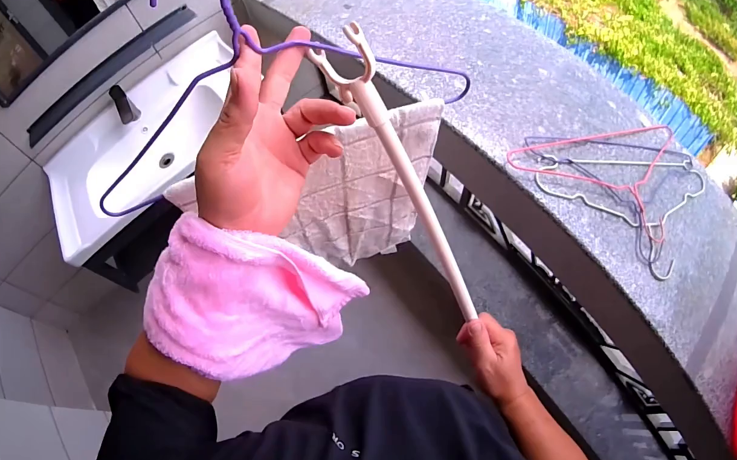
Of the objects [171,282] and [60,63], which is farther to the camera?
[60,63]

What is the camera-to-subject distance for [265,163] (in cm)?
27.5

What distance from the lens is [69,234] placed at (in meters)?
0.84

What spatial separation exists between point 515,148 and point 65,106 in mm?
1249

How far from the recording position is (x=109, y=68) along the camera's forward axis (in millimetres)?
880

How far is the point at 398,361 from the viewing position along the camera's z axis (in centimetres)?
154.6

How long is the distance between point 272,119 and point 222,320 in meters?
0.17

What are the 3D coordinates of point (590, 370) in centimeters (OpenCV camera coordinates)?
(79.3, 48.1, 106.7)

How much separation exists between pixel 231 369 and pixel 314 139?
0.706ft

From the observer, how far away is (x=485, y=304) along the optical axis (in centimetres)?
122.1

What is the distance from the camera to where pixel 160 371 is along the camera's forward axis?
29.7cm

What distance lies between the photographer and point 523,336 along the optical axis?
3.783 ft

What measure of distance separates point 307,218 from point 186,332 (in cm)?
27.3

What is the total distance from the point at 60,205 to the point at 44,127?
270 mm

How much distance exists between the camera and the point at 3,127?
704mm

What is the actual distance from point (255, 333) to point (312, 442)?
11.9 centimetres

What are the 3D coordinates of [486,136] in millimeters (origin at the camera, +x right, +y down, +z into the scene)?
(217, -166, 635)

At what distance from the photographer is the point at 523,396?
421 millimetres

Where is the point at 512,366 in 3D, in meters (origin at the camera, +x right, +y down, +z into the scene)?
(0.189, 0.171, 0.428)
